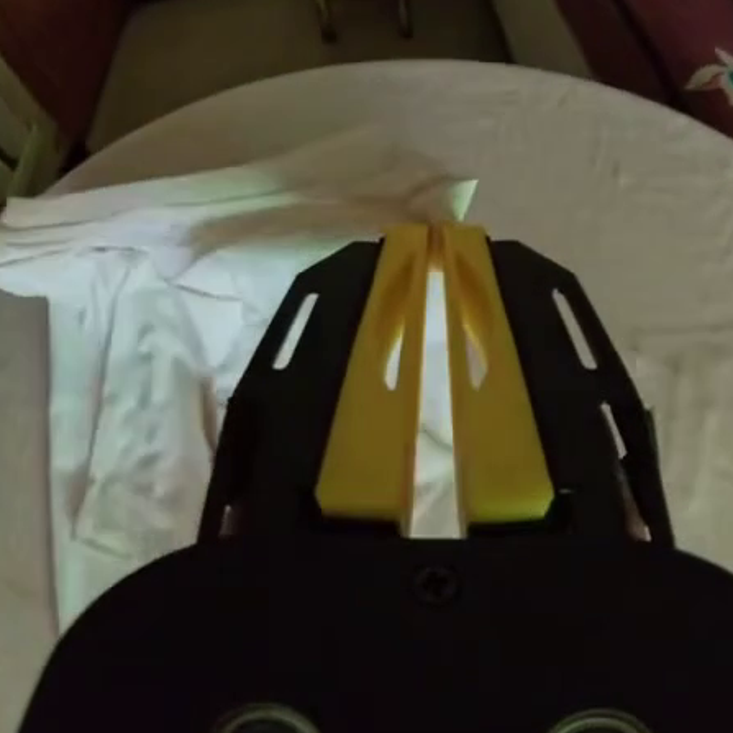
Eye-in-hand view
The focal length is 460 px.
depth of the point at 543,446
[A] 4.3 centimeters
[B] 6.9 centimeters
B
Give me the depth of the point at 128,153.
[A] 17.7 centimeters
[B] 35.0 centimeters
B
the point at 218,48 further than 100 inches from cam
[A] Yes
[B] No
B
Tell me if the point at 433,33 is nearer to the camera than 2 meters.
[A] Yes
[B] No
A
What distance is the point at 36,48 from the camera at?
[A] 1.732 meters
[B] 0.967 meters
B
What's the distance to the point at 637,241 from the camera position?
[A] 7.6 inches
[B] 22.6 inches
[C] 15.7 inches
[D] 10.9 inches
D
